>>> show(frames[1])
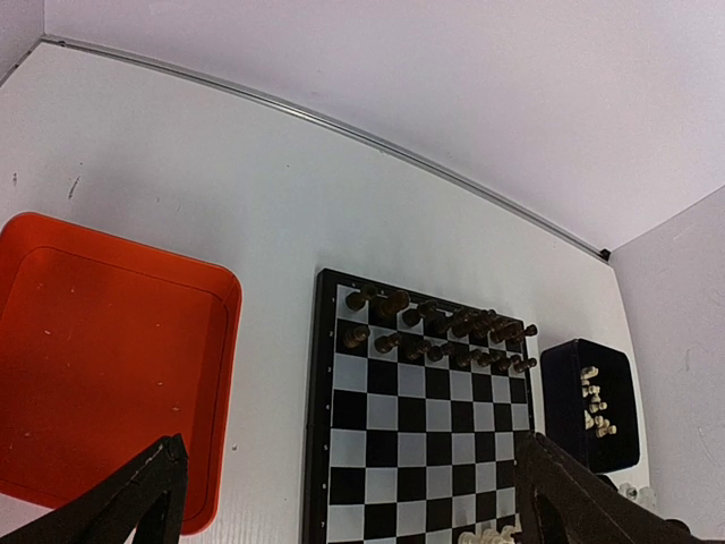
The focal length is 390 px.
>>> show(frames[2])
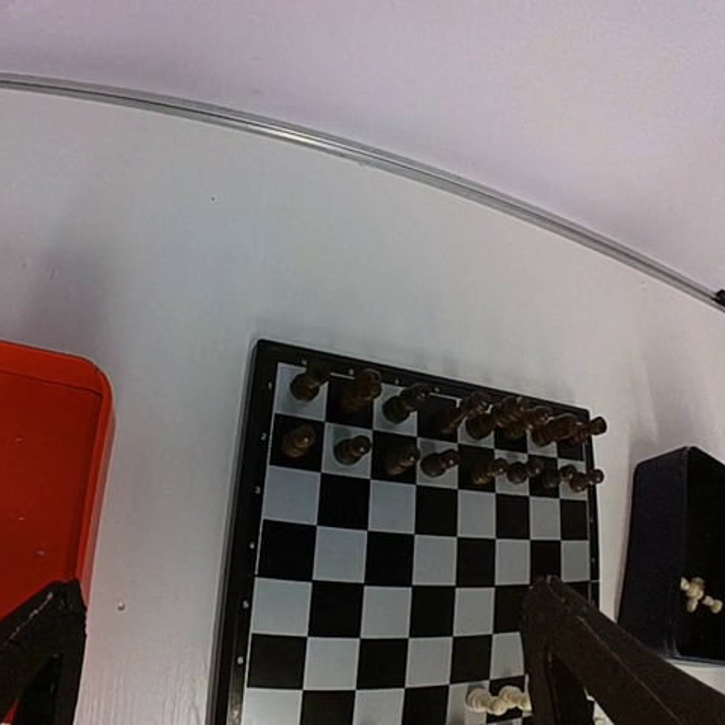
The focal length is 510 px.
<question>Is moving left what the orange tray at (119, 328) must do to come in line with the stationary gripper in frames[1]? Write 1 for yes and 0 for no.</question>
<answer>0</answer>
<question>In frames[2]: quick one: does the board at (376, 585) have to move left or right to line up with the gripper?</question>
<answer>Left.</answer>
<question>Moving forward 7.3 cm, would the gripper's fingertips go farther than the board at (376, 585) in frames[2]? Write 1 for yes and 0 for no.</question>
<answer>0</answer>
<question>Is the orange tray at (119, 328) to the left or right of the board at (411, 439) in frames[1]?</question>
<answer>Left.</answer>
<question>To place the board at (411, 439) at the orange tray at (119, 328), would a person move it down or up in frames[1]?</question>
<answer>Up.</answer>
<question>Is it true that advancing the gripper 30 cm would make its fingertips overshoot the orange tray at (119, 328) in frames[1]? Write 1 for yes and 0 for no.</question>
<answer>1</answer>
